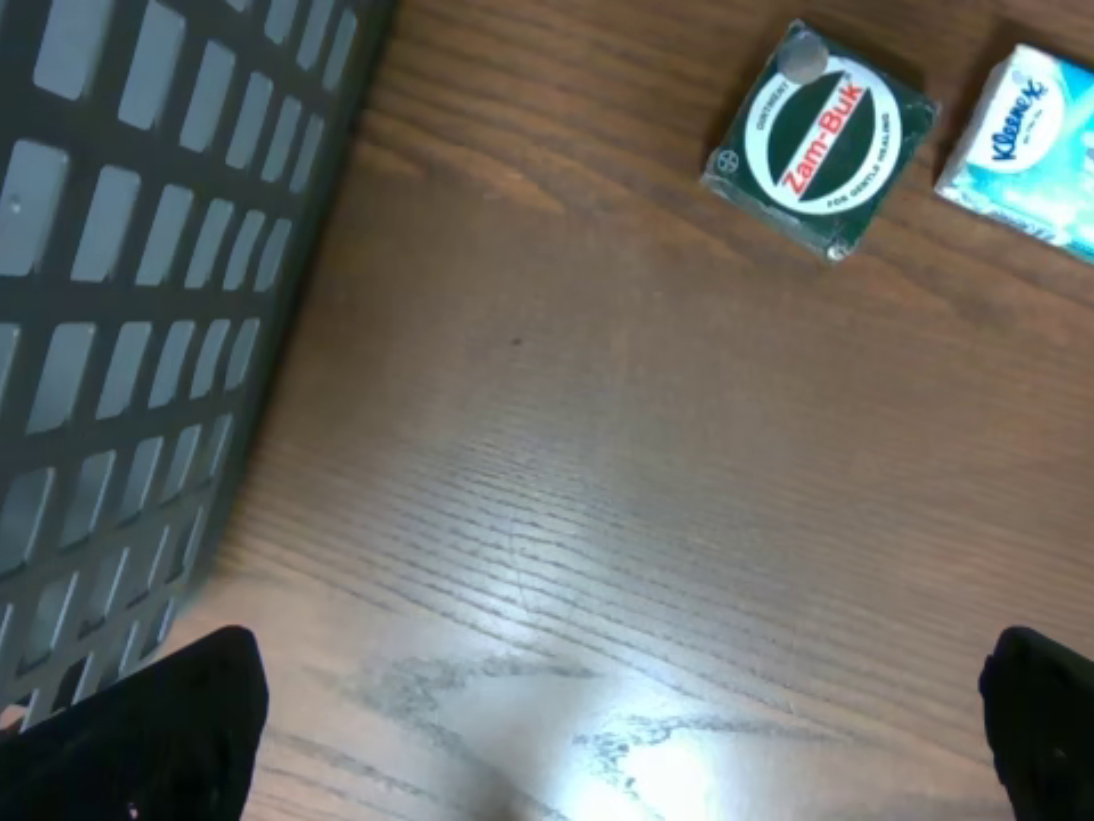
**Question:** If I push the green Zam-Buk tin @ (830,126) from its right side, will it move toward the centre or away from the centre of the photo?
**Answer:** toward the centre

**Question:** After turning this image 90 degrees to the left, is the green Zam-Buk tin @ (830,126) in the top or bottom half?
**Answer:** top

